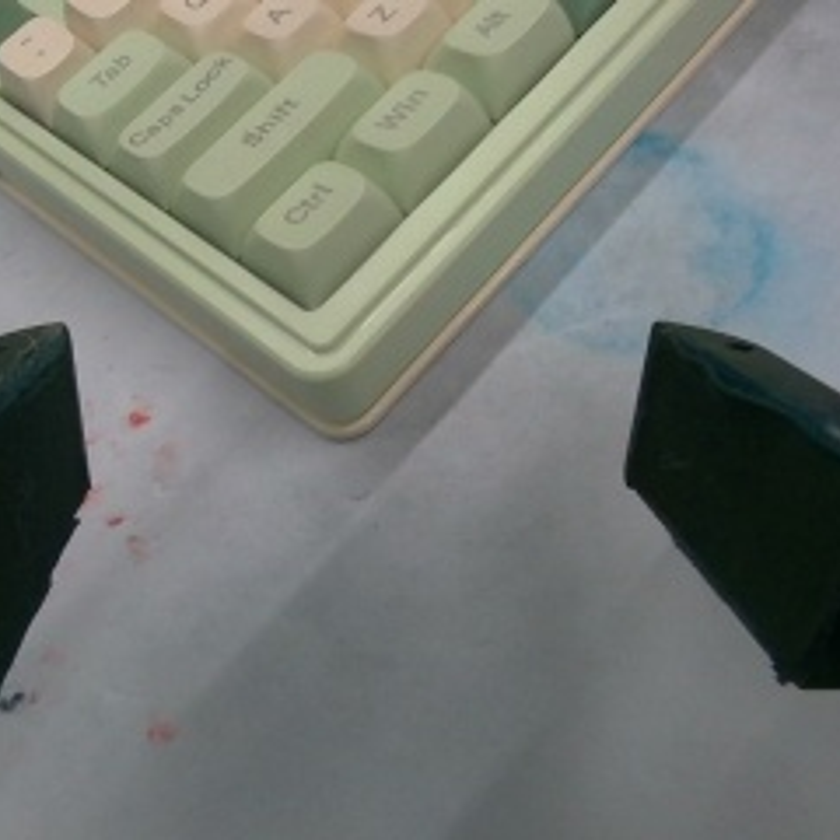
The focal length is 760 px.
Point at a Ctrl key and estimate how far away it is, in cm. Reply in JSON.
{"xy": [330, 218], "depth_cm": 11.9}
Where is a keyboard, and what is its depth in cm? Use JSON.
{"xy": [309, 162], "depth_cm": 13.1}
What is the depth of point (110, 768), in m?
0.119
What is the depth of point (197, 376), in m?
0.149
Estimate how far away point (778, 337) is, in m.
0.122
